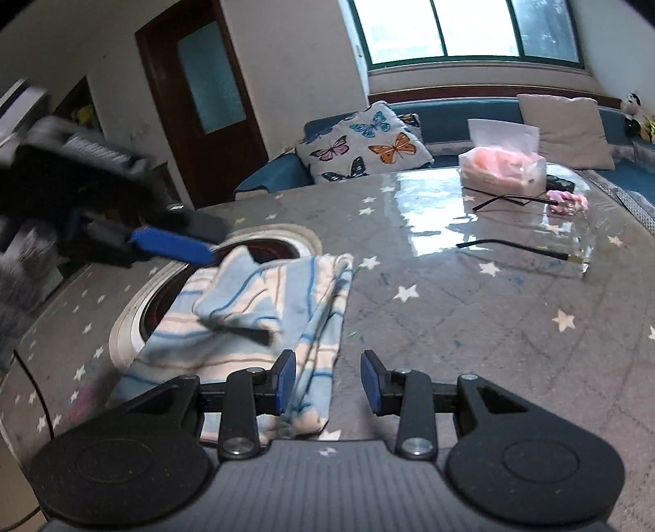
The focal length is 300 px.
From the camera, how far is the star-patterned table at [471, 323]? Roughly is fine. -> 221 mm.
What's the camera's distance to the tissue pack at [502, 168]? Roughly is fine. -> 358 mm.
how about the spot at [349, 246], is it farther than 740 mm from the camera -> No.
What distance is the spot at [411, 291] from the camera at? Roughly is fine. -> 272 mm.
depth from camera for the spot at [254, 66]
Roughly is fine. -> 1669 mm.
